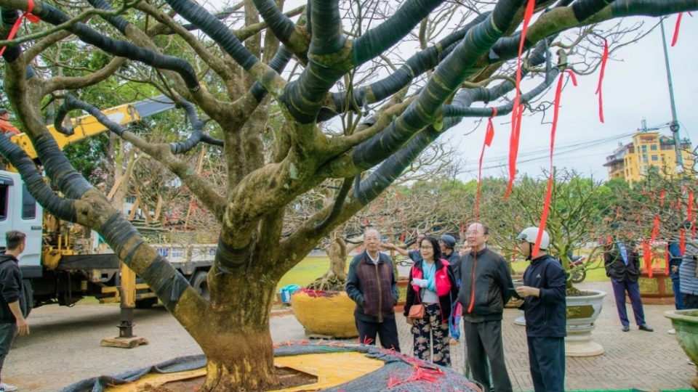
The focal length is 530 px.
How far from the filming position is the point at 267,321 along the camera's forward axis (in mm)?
3703

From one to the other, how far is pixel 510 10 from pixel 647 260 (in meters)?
9.55

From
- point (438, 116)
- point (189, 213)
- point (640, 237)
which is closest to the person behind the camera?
point (438, 116)

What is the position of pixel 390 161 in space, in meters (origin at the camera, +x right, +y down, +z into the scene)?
(0.25, -0.21, 3.16)

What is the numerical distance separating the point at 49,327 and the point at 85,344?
2.86 m

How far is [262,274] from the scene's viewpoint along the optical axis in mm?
3598

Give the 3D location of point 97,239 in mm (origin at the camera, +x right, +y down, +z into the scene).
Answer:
(-5844, 1023, 12328)

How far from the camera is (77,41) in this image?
915 cm

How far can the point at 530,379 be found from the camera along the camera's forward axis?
6367mm

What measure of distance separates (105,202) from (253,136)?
1158 millimetres

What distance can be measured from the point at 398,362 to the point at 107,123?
294 cm

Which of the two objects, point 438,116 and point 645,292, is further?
point 645,292

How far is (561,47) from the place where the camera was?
14.8 ft

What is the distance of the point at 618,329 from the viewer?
9430 millimetres

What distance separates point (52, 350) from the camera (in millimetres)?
9180

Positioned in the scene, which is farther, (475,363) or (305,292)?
(305,292)

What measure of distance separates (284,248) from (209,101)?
1175 mm

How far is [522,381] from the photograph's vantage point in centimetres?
628

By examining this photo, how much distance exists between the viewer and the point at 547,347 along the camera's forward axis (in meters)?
4.75

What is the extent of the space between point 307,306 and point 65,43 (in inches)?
220

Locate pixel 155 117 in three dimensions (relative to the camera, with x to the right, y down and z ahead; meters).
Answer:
(-7.97, -3.24, 21.80)

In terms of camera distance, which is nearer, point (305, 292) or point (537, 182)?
point (305, 292)

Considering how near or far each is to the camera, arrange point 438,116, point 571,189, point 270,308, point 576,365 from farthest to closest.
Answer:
point 571,189 → point 576,365 → point 270,308 → point 438,116
